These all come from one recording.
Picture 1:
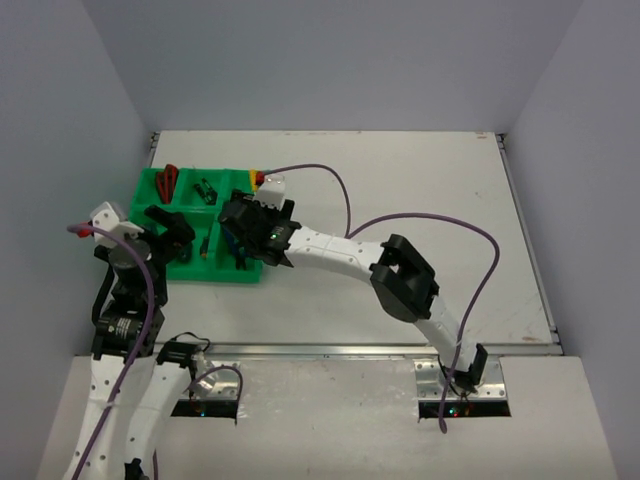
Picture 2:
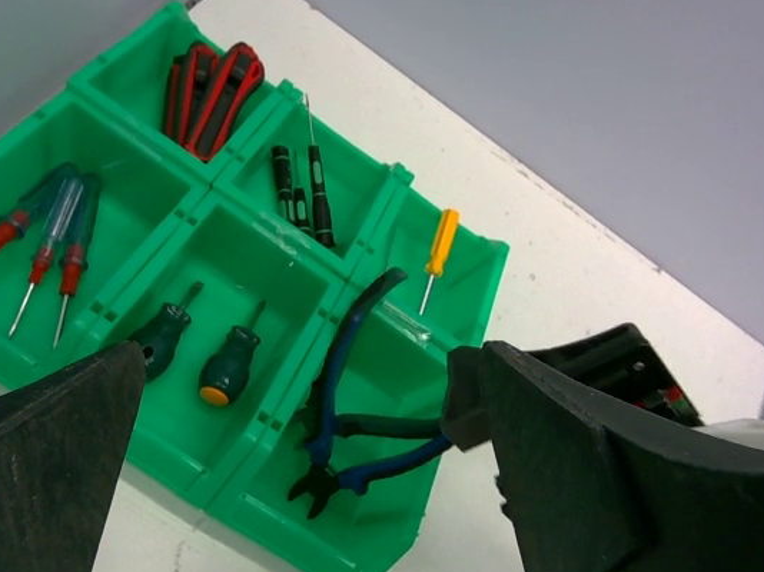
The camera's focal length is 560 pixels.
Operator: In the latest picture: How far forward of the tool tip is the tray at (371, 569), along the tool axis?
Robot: around 0.5 centimetres
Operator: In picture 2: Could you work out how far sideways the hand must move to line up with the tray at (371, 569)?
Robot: 3.1 centimetres to the right
